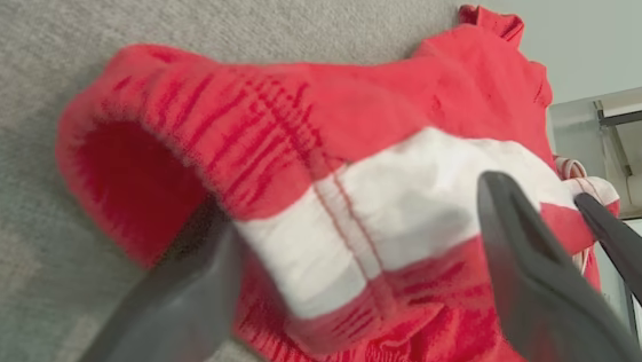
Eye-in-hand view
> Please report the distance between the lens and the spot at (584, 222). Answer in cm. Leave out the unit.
29.5
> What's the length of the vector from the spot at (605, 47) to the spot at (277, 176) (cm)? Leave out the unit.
110.0
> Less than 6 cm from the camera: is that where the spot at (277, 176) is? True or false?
False.
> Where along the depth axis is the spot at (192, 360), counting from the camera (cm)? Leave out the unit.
8.0
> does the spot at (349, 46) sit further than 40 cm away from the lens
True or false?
False.
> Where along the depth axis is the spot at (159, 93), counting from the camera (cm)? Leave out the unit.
8.5
